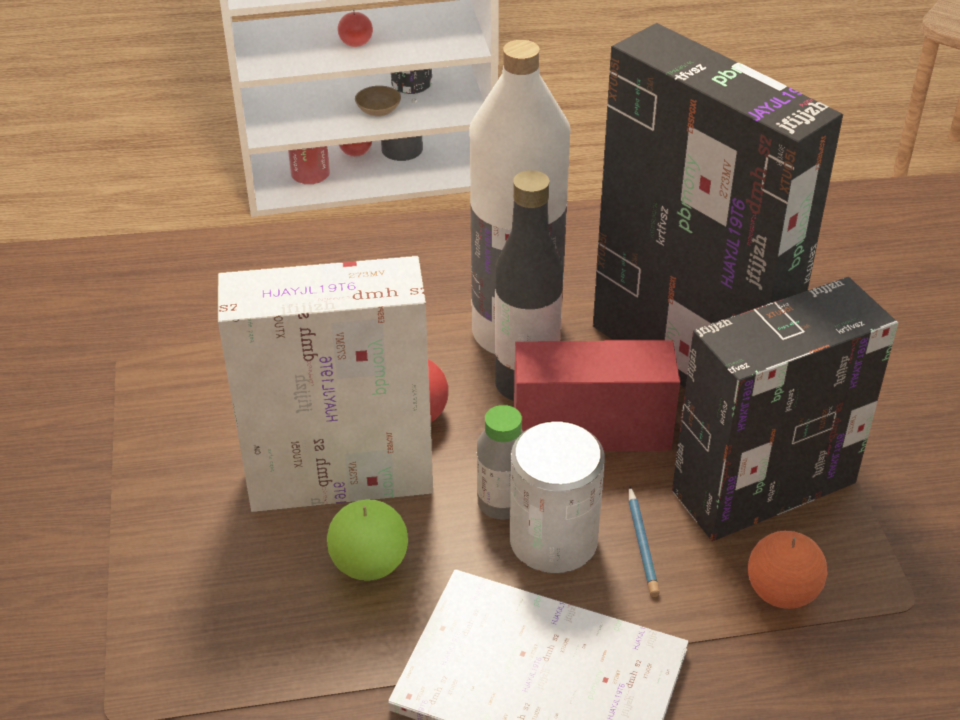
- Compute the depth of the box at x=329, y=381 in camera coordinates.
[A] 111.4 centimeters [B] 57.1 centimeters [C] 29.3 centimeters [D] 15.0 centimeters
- A
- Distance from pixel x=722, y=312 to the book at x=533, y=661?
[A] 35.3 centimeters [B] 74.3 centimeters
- A
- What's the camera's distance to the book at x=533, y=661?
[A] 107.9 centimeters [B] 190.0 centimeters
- A
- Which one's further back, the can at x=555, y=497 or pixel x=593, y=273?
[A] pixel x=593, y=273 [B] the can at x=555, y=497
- A
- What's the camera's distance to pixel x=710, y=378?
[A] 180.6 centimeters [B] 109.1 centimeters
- B
